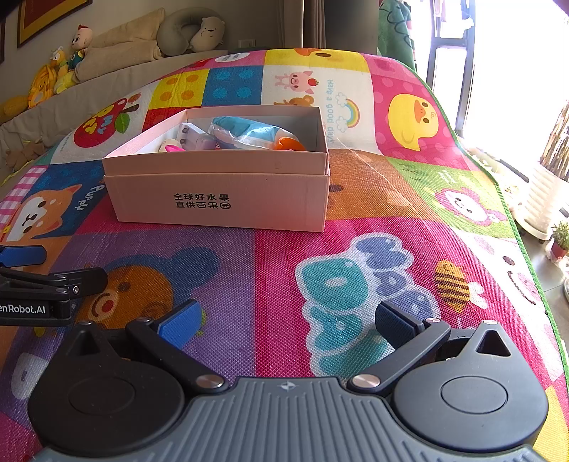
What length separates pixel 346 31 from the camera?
723mm

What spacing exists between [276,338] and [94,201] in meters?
0.299

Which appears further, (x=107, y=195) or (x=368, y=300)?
(x=107, y=195)

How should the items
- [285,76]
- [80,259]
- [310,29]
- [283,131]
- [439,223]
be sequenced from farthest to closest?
1. [310,29]
2. [285,76]
3. [283,131]
4. [439,223]
5. [80,259]

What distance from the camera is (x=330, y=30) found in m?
0.680

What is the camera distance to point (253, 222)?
22.1 centimetres

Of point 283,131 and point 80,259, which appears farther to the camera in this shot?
point 283,131

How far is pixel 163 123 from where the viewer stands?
0.289 metres

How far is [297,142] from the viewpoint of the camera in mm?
287

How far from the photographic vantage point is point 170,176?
198 mm

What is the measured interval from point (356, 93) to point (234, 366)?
47.6cm

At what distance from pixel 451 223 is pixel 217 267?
0.859 ft

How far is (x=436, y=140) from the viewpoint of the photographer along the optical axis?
17.63 inches

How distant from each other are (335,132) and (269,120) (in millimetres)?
133

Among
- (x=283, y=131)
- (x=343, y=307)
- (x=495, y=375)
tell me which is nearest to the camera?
(x=495, y=375)

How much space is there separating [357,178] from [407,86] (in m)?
0.314

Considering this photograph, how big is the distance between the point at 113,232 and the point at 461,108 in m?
2.898

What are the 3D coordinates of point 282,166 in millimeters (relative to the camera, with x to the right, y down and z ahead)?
(-4, -54, 191)

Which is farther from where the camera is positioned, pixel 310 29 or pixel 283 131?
pixel 310 29

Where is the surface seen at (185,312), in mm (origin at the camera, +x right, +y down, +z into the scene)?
(-46, 33, 110)

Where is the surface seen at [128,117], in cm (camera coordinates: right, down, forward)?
(-28.5, -22.1, 37.8)

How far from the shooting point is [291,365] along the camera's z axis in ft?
0.437

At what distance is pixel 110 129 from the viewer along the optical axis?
369 mm
